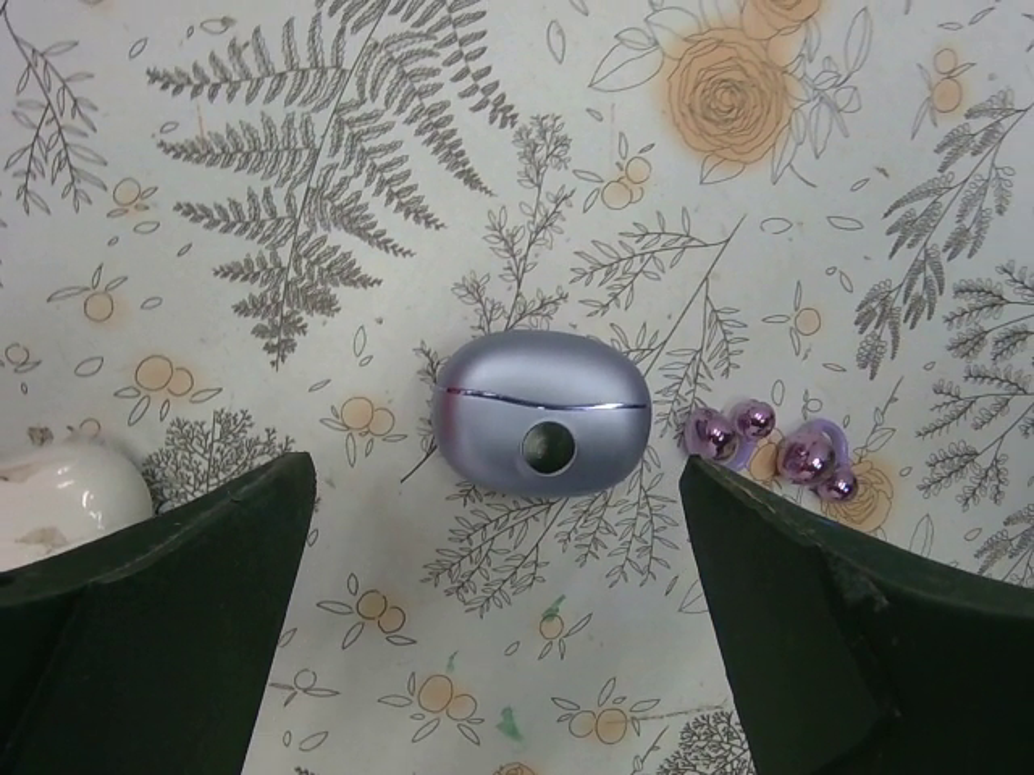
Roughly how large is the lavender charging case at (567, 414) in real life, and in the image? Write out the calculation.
Actual span ≈ 6.1 cm
Edges: (432, 414), (650, 414)
Span in pixels = 650 − 432 = 218 px
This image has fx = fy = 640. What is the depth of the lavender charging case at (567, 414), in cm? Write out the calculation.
Distance from the camera = focal length × actual span / span in pixels = 640 × 6.1 / 218 = 17.9 cm
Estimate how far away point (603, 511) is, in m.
0.21
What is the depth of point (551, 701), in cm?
21.0
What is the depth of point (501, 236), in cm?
19.5
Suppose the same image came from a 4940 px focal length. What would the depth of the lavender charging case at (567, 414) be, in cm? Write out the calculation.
Distance from the camera = focal length × actual span / span in pixels = 4940 × 6.1 / 218 = 138.2 cm
